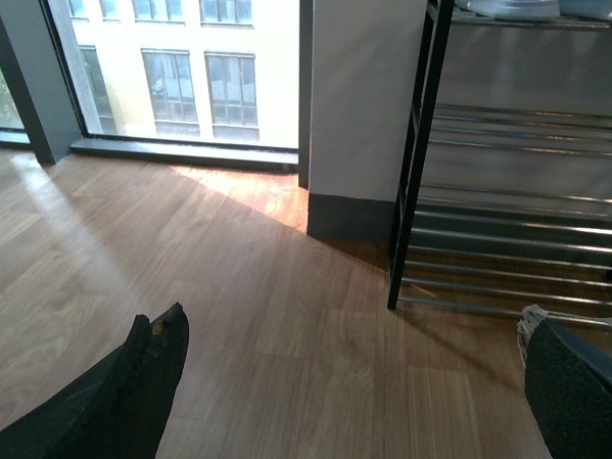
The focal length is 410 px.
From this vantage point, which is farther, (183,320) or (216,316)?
(216,316)

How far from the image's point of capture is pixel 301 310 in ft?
2.559

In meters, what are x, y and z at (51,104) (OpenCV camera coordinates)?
(-0.817, -0.400, 1.317)

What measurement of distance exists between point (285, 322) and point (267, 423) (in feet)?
0.637

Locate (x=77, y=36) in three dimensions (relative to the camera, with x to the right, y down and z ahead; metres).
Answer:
(-0.748, -0.631, 1.339)

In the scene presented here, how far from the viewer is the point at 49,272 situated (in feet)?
2.870

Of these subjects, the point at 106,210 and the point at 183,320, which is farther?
the point at 106,210

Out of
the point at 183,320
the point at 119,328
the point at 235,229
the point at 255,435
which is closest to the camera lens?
the point at 183,320

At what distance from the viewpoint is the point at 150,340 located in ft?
0.267

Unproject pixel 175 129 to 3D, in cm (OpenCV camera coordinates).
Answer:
(-47.1, -36.0, 147.6)

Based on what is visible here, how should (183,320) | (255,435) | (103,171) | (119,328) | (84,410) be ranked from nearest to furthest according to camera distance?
1. (84,410)
2. (183,320)
3. (255,435)
4. (119,328)
5. (103,171)

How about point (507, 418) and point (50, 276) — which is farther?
point (50, 276)

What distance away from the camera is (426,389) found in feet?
2.101

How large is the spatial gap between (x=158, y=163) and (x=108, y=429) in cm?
136.9

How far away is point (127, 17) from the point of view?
1.290 meters

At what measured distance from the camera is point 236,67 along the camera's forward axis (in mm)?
1332

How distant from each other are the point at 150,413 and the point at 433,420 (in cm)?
61.6

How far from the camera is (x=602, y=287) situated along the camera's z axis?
2.720ft

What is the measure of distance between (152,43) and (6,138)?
2.047ft

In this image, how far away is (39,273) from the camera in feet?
2.870

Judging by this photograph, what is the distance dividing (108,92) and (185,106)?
10.81 inches

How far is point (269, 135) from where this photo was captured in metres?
1.427

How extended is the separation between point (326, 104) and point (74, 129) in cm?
104.2
